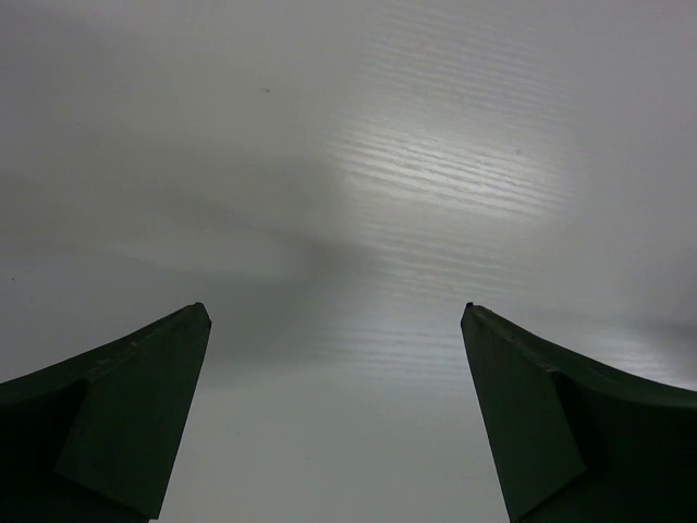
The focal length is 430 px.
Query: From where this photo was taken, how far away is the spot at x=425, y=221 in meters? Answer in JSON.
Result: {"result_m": 0.198}
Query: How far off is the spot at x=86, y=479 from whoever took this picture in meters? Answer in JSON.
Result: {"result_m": 0.084}
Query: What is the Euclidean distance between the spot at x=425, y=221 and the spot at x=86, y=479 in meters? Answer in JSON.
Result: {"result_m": 0.156}
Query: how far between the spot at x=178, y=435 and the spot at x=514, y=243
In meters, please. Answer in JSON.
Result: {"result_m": 0.168}
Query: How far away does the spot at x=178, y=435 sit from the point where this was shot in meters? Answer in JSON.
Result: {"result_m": 0.126}
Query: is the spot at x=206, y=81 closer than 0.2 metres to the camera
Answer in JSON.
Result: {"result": true}
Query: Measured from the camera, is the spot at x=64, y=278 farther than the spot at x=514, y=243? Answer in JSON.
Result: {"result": false}
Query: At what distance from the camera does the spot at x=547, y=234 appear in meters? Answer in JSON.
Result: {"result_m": 0.213}
